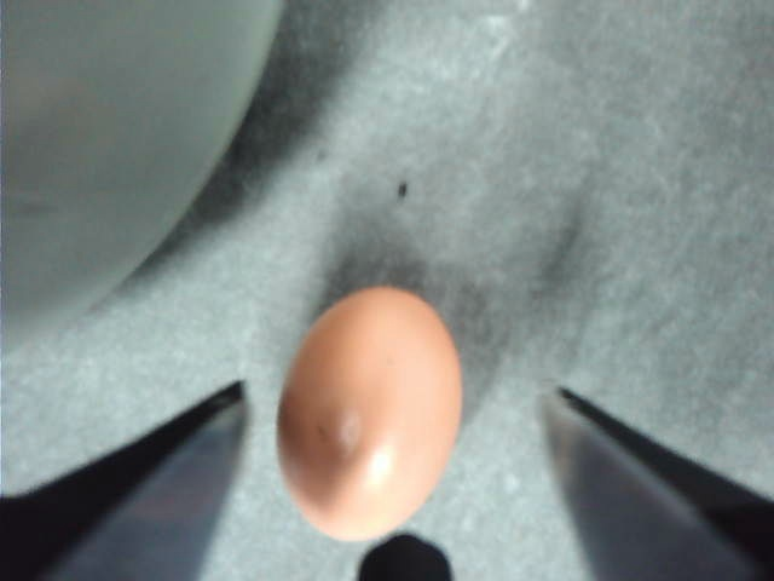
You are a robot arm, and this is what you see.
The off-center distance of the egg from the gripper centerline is 5 mm left.
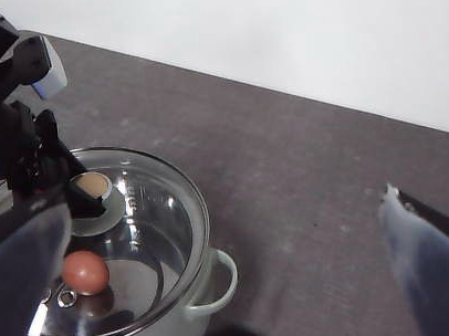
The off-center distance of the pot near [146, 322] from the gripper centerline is 68 mm left.
